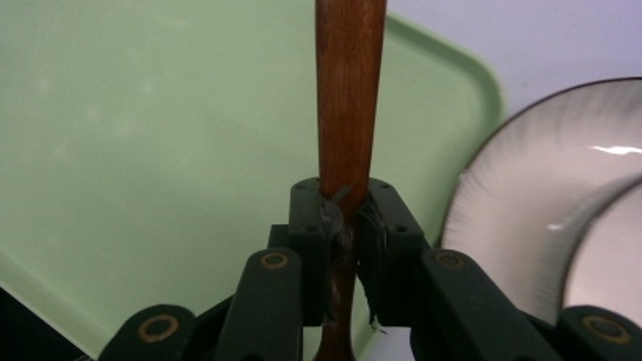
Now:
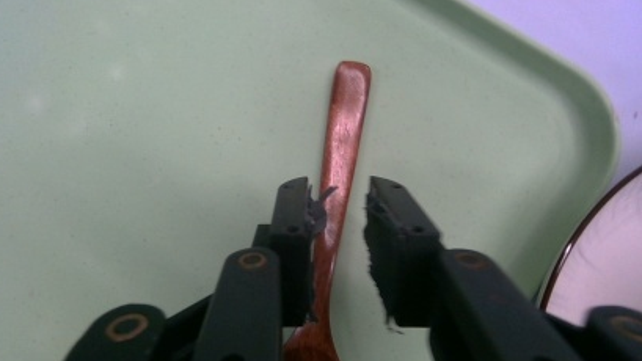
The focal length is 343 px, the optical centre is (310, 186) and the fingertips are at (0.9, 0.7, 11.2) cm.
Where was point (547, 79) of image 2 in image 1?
[455, 64]
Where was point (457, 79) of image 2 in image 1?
[392, 69]
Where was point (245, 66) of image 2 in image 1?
[240, 75]
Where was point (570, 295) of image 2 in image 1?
[473, 217]
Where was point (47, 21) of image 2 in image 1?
[96, 54]
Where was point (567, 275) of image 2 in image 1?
[465, 197]
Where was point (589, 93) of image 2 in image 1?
[482, 71]
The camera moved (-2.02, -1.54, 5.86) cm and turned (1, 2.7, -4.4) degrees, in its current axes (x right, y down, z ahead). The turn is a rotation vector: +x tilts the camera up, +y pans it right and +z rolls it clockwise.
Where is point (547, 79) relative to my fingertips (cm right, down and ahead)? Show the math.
In image 1: (455, 64)
Lens distortion: small
Without the rotation = (455, 64) rotated by (-1, -2.7, 4.4) degrees = (444, 83)
Shift in x = 444 − 547 = -103 px
Pixels from centre = 444 − 310 = 134 px
Depth = (focal length × move right − pixels from centre × move ahead) ÷ shift = (343 × (-2.02) − 134 × 5.86) ÷ (-103) = (-692.86 − 785.24) ÷ (-103) = -1478.1 ÷ (-103) = 14.4 cm
Right of the camera ≈ 10.1 cm
Down from the camera ≈ -4.6 cm
From the fingertips = (right, down, depth) − fingertips = (10.1, -4.6, 14.4) − (0.9, 0.7, 11.2) = (9.2, -5.3, 3.2) cm
Between the fingers? no
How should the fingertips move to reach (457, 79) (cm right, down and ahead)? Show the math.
In image 1: (392, 69)
Lens distortion: small
Without the rotation = (392, 69) rotated by (-1, -2.7, 4.4) degrees = (383, 83)
Shift in x = 383 − 457 = -74 px
Pixels from centre = 383 − 310 = 73 px
Depth = (focal length × move right − pixels from centre × move ahead) ÷ shift = (343 × (-2.02) − 73 × 5.86) ÷ (-74) = (-692.86 − 427.78) ÷ (-74) = -1120.64 ÷ (-74) = 15.1 cm
Right of the camera = (x − centre x) × depth ÷ focal length = (457 − 310) × 15.1 ÷ 343 = 6.5 cm
Down from the camera = (y − centre y) × depth ÷ focal length = (79 − 186) × 15.1 ÷ 343 = -4.7 cm
From the fingertips = (right, down, depth) − fingertips = (6.5, -4.7, 15.1) − (0.9, 0.7, 11.2) = (5.6, -5.4, 3.9) cm
Between the fingers? no
